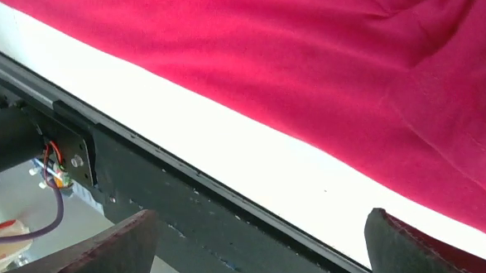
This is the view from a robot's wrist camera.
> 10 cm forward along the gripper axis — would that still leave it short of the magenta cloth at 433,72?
Nope
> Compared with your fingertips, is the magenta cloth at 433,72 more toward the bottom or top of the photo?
Top
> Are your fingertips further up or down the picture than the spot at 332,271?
Up
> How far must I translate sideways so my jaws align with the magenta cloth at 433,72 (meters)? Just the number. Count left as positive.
-0.076
